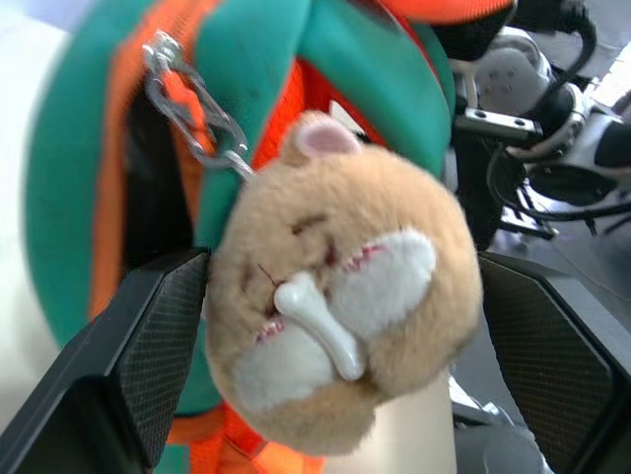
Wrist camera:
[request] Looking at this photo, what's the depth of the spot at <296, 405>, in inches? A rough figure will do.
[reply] approximately 3in
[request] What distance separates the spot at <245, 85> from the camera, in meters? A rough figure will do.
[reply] approximately 0.10m
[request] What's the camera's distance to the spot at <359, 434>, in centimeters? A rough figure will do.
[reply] approximately 9cm
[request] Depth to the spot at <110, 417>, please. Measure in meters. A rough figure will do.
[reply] approximately 0.06m
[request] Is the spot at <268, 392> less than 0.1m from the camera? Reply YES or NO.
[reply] YES
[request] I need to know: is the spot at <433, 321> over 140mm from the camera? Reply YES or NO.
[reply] NO
